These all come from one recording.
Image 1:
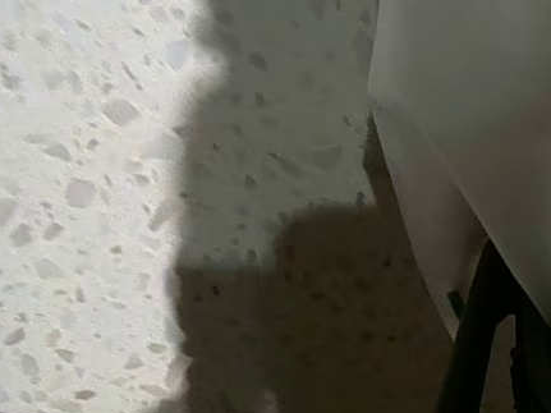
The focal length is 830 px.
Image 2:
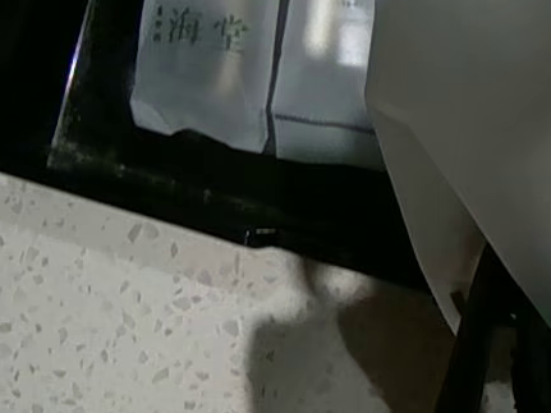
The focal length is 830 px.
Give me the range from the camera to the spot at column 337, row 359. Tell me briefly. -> About 24.0 cm from the camera.
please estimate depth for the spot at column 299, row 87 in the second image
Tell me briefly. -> Around 22.7 cm.
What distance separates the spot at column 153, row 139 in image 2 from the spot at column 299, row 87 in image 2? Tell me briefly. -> About 4.7 cm.
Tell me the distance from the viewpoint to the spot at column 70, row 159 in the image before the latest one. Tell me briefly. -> 17.1 cm, roughly.
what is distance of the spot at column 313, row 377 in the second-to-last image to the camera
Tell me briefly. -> Somewhere near 16.9 cm.
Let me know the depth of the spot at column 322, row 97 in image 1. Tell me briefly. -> It's 15.7 cm away.
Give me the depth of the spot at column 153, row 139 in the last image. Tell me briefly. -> It's 25.0 cm away.
